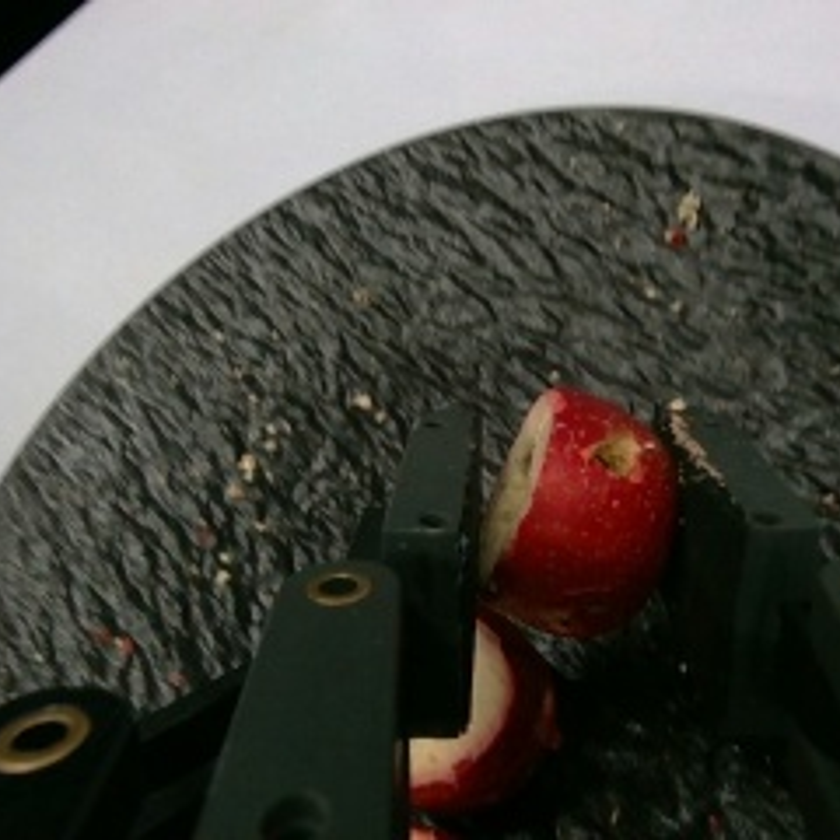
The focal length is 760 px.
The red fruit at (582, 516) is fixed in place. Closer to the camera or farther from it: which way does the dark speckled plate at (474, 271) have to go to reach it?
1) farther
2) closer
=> 2) closer
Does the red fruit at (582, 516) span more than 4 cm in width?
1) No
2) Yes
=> 1) No
